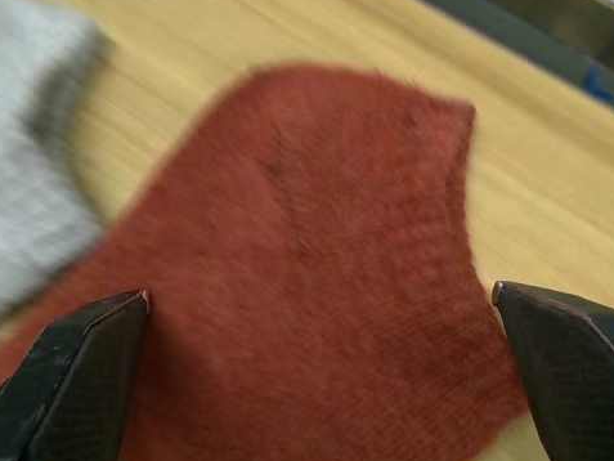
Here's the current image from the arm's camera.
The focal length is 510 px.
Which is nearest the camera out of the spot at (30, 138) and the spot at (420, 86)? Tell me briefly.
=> The spot at (30, 138), by the look of it.
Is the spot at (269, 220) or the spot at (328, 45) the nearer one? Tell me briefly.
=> The spot at (269, 220), I think.
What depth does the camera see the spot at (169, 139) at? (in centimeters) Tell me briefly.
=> Depth: 12.4 centimeters.
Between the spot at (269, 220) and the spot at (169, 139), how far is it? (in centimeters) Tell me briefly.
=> Close to 3.7 centimeters.
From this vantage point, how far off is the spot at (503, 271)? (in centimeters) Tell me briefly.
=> Maybe 11.6 centimeters.
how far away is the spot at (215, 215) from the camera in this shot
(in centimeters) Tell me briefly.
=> The camera is 11.1 centimeters from the spot at (215, 215).
